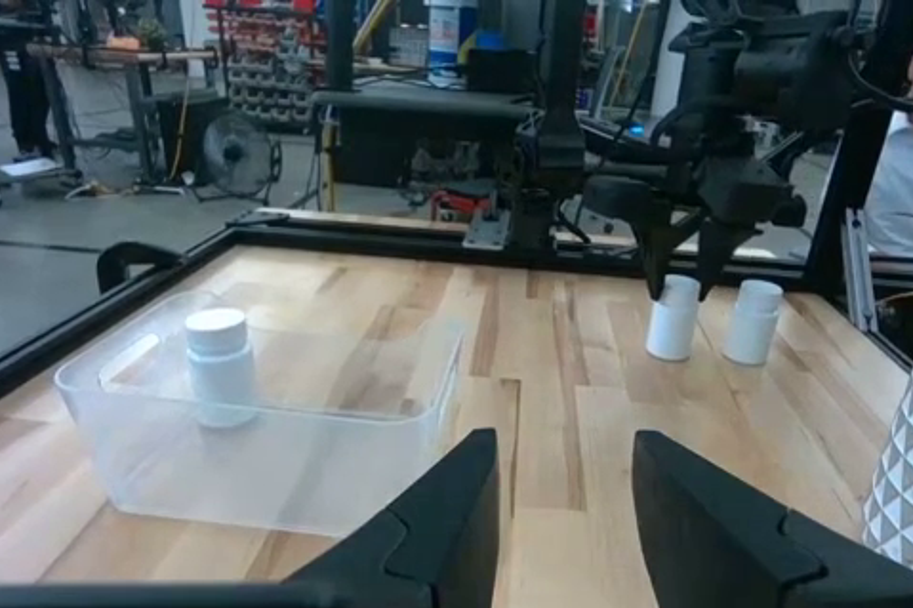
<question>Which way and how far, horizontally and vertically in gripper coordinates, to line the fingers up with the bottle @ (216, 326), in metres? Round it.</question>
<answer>0.17 metres left, 0.05 metres down</answer>
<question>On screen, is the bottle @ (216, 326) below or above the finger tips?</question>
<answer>above</answer>
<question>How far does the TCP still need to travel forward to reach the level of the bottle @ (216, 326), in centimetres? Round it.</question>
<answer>22 centimetres</answer>
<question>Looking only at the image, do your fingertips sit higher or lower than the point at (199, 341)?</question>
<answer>lower</answer>
